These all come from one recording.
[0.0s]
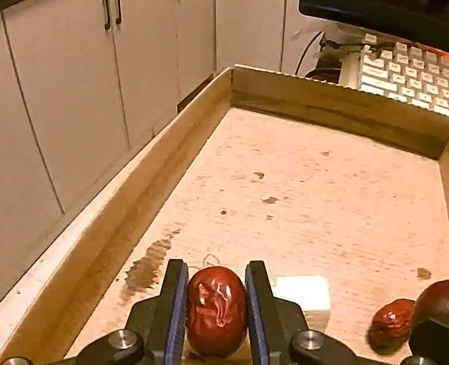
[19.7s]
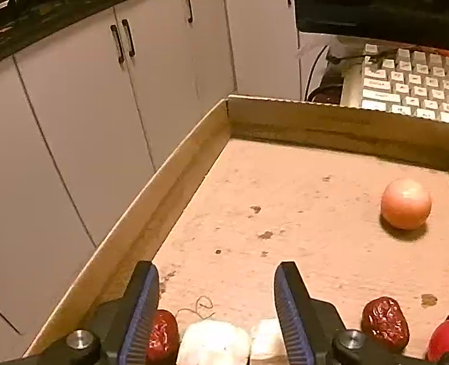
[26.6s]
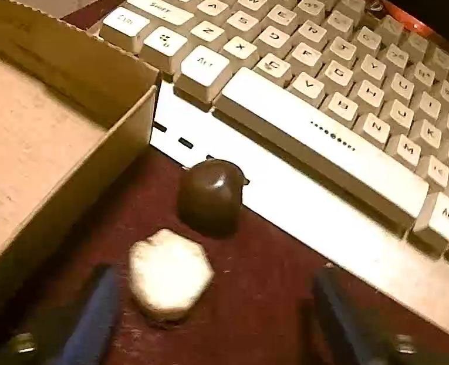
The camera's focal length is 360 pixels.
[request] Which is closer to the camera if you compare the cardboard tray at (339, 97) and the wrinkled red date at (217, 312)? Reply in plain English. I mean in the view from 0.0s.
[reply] The wrinkled red date sits closer.
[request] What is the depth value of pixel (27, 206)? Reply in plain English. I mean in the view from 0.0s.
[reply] It's about 87.8 cm away.
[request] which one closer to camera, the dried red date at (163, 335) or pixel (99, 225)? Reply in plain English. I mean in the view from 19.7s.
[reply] It looks like the dried red date at (163, 335) is nearer.
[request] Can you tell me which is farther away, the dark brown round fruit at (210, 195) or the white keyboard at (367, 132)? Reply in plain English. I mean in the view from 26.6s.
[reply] I'd go with the white keyboard.
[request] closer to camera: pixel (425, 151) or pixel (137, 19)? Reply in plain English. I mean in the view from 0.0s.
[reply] Pixel (425, 151) is closest.
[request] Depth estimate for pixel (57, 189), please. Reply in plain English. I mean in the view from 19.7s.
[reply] Approximately 89.0 cm.
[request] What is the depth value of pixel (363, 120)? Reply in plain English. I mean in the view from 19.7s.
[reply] I'd estimate 26.1 cm.
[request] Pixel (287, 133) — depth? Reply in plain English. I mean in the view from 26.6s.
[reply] It's roughly 14.6 cm from the lens.
